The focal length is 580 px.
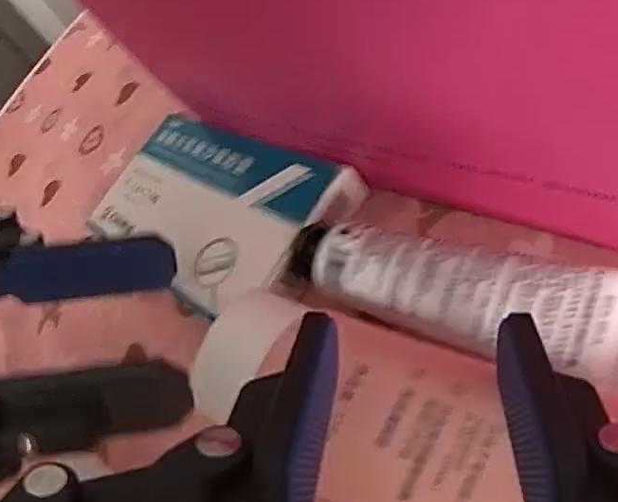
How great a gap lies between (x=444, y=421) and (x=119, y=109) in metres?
0.284

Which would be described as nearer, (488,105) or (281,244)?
(488,105)

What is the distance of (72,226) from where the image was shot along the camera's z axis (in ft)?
0.972

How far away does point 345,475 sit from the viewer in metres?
0.126

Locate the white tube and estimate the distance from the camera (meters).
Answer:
[474,296], 0.144 meters

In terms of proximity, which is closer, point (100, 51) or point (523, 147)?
point (523, 147)

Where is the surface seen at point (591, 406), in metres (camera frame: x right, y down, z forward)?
(0.045, 0.027, 0.085)

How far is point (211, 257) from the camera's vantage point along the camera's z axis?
0.198 m

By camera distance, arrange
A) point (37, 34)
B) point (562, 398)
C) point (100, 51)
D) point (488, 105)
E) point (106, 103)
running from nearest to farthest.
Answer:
point (562, 398) → point (488, 105) → point (106, 103) → point (100, 51) → point (37, 34)

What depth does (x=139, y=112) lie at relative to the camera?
318 millimetres

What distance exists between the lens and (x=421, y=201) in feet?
0.617

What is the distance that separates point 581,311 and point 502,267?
24mm

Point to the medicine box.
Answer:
[217, 196]

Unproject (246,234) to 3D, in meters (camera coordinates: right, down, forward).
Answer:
(-0.021, -0.005, 0.195)

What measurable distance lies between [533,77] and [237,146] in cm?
14.4

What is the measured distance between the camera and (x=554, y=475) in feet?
0.238

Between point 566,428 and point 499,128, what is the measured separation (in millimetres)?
67

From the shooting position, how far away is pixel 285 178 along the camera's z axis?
0.199m

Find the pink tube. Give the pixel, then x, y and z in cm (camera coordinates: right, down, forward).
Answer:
[436, 442], at (2.6, 4.2, 12.0)

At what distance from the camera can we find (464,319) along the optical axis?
0.143 m
